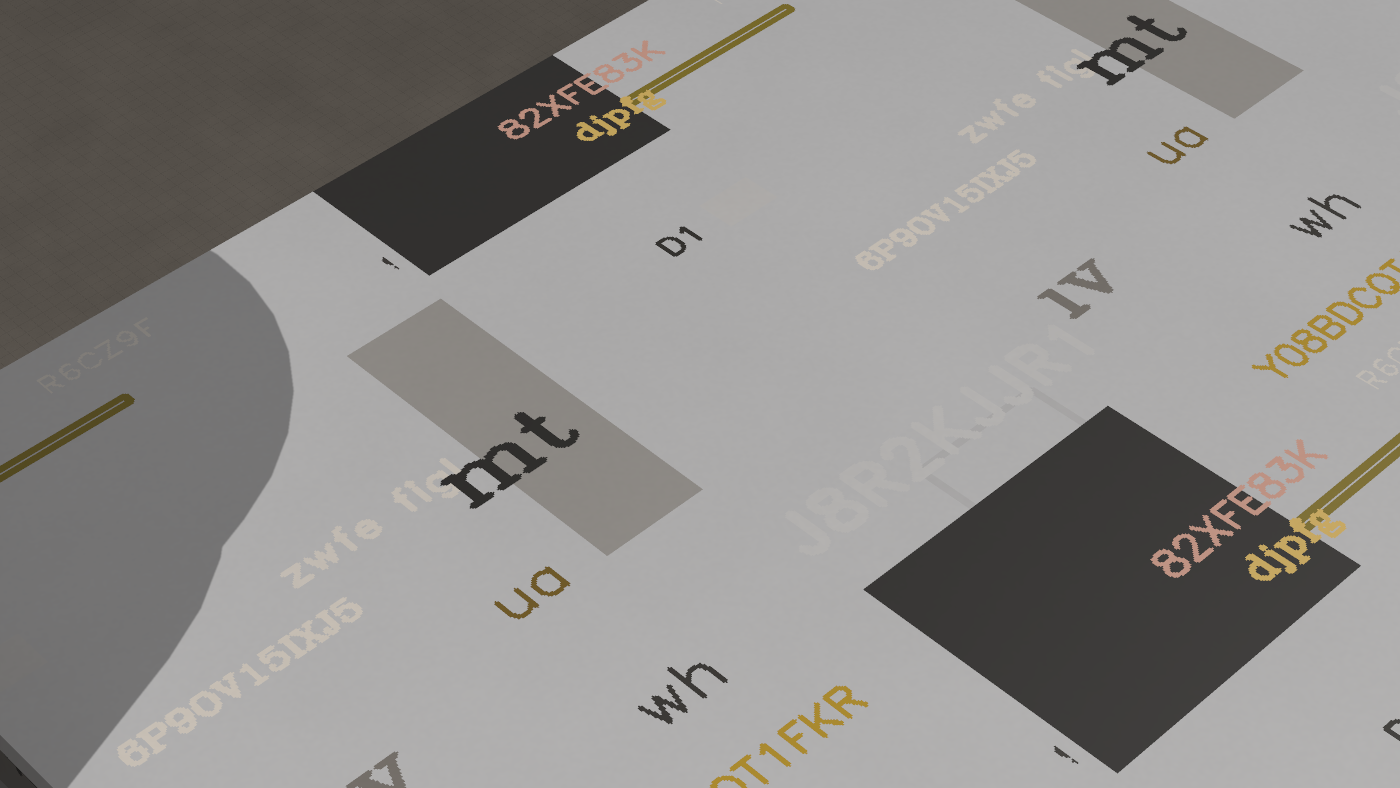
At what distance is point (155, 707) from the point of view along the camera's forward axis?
267 millimetres

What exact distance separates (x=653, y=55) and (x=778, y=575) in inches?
3.52

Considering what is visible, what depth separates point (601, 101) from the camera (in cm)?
33.6

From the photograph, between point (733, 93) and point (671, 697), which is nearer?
point (671, 697)

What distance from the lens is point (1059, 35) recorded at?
1.125ft

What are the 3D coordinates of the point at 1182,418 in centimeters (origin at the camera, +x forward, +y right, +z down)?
(29.2, 5.1, 0.3)

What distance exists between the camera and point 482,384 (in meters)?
0.30

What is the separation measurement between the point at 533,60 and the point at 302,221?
1467 millimetres

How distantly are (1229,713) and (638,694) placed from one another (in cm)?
5.7

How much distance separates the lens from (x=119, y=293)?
161.8cm

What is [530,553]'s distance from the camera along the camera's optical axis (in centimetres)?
28.1

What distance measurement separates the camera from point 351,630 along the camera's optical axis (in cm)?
27.4

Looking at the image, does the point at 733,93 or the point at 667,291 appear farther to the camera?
the point at 733,93

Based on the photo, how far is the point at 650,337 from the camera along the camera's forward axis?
0.30 m

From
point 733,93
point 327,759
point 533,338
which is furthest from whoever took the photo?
point 733,93

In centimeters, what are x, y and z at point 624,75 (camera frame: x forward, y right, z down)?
(33.9, -0.9, -3.9)

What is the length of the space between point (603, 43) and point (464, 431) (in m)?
0.07

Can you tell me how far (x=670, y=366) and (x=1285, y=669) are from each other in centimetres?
7.5

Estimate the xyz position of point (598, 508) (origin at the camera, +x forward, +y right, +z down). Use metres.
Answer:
(0.285, -0.011, 0.012)

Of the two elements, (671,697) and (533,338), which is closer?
(671,697)

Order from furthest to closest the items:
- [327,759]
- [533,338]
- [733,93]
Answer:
[733,93] → [533,338] → [327,759]

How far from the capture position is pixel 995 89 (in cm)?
33.5
